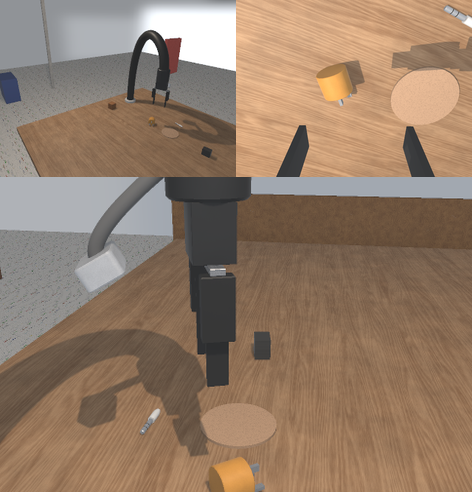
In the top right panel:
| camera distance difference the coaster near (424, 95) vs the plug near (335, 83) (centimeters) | 5 |
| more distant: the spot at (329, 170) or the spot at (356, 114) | spot at (329, 170) |
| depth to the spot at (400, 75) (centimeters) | 26 |
